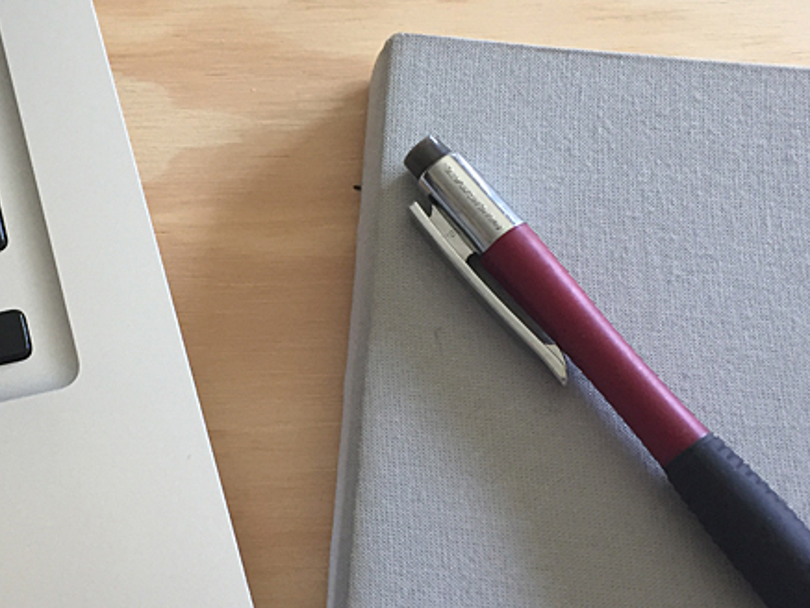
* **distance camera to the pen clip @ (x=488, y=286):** 25.3cm
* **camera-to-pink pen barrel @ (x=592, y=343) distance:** 24.5cm
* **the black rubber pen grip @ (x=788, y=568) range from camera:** 23.1cm
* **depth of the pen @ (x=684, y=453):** 23.8cm
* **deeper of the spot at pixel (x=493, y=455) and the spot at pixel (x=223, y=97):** the spot at pixel (x=223, y=97)
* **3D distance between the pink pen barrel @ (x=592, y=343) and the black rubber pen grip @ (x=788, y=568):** 4.8cm
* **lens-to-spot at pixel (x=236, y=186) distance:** 27.4cm
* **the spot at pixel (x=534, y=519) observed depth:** 24.0cm
